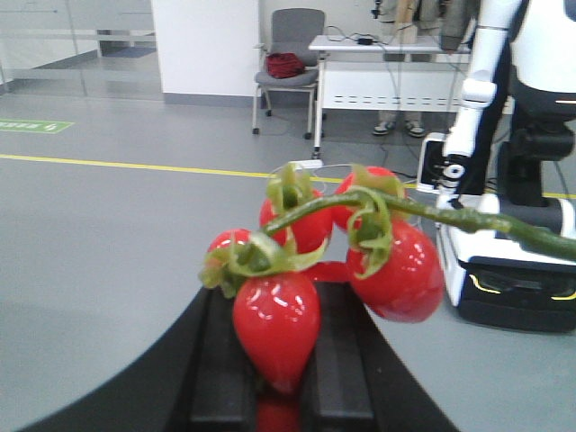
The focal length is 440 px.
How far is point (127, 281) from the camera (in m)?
1.921
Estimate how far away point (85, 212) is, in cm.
247.9
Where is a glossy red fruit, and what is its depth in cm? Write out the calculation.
Location: (405, 292)
Endpoints: (362, 300), (437, 251)
Span in pixels = sqrt((437 - 362)^2 + (300 - 251)^2) = 90 px
Physical span ≈ 2.2 cm
Distance = focal length * physical span / span in pixels = 440 * 2.2 / 90 = 10.8 cm
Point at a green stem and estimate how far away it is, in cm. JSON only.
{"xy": [538, 240], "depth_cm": 12.6}
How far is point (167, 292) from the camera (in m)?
1.847
